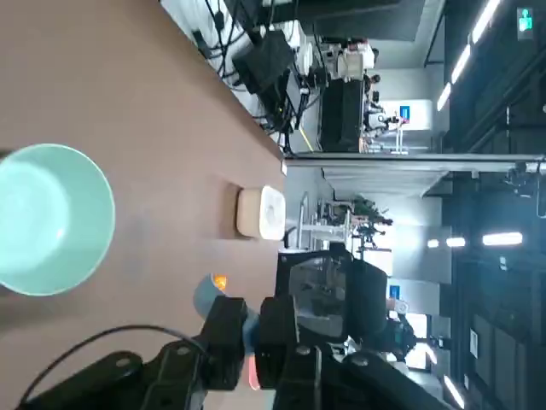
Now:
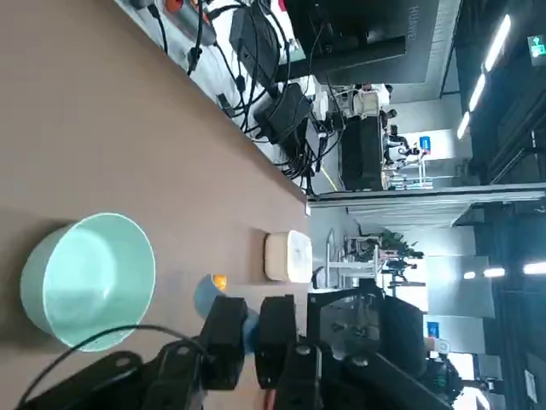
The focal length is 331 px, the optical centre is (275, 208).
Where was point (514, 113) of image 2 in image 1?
[493, 88]
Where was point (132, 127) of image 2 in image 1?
[89, 52]
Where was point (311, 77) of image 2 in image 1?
[297, 25]
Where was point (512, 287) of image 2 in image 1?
[469, 256]
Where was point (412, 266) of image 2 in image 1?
[381, 232]
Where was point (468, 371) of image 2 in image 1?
[422, 330]
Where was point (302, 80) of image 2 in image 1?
[286, 28]
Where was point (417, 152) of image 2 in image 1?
[396, 121]
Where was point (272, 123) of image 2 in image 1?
[252, 70]
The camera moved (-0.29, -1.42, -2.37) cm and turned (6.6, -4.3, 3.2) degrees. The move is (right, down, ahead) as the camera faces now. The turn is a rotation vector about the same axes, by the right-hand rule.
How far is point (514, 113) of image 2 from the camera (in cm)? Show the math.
Same point in image 1: (493, 88)
Lens distortion: small
With the camera's turn undone = (493, 88) rotated by (-6.6, 4.3, -3.2) degrees = (515, 112)
Shift in x = 515 - 514 = 1 px, too small to triangulate
Estimated depth ≈ 560.6 cm
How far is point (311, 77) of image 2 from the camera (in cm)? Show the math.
Same point in image 1: (297, 25)
Lens distortion: small
With the camera's turn undone = (297, 25) rotated by (-6.6, 4.3, -3.2) degrees = (311, 69)
Shift in y = 69 - 77 = -8 px, too small to triangulate
Estimated depth ≈ 111.2 cm
